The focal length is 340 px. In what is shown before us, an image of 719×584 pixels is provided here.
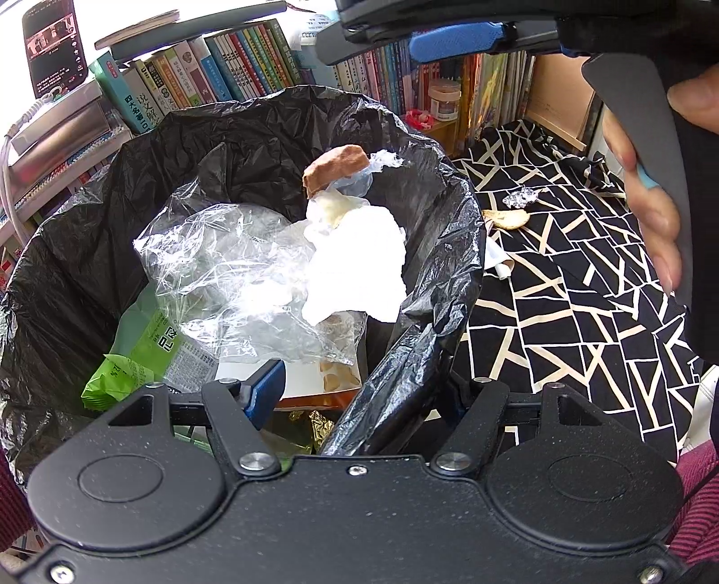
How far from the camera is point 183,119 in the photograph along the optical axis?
0.218m

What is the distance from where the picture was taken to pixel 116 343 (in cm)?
20.1

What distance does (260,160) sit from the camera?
0.862 feet

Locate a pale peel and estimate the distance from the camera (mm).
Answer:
(506,219), 465 mm

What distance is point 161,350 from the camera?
0.747 ft

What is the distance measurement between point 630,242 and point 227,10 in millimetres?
681

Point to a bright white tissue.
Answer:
[360, 270]

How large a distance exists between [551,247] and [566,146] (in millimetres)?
313

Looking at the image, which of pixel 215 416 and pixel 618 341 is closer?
pixel 215 416

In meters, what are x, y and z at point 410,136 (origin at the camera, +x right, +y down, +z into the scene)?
(0.029, -0.080, 0.167)

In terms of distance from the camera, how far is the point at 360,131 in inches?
8.36

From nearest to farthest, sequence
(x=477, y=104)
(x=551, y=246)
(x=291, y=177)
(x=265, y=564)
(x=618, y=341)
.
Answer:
(x=265, y=564)
(x=291, y=177)
(x=618, y=341)
(x=551, y=246)
(x=477, y=104)

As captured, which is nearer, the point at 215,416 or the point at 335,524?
the point at 335,524

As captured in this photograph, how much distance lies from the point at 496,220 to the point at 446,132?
7.65 inches

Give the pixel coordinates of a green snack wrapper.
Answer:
(135, 360)

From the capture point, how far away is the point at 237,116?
0.227 m

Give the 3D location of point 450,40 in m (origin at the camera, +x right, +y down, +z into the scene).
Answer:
(0.049, -0.126, 0.134)

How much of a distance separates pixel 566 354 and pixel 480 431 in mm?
335

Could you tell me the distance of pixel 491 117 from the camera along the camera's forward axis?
1.830ft

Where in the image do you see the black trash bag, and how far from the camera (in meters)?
(252, 135), 0.245 meters

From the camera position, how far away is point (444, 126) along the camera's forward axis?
524mm
